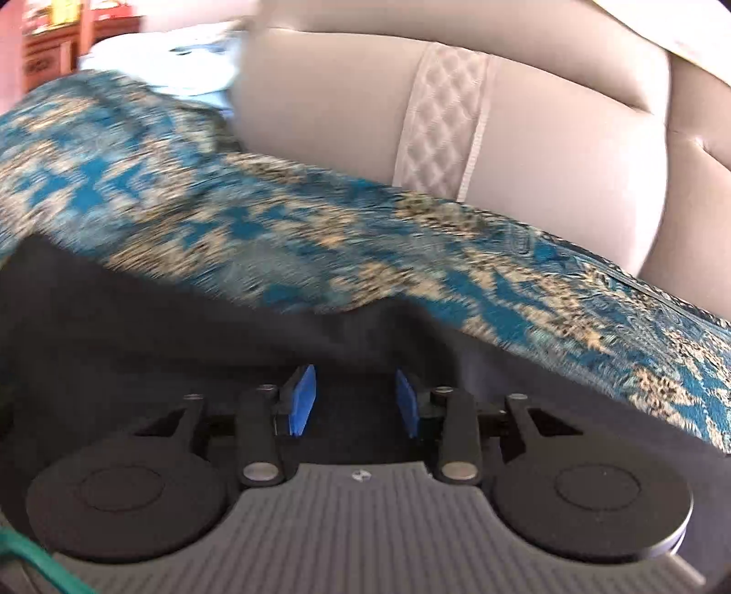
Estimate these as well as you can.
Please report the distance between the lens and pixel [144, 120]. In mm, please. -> Depth: 319 mm.
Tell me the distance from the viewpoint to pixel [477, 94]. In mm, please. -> 351 mm.
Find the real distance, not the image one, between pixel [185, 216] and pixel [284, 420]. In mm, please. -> 277 mm or so.
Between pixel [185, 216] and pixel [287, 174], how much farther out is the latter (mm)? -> Something like 117 mm.
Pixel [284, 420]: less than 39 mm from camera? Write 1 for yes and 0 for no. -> 0
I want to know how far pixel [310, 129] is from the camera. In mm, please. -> Depth: 428 mm.
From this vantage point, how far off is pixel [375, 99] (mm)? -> Maybe 389 mm.
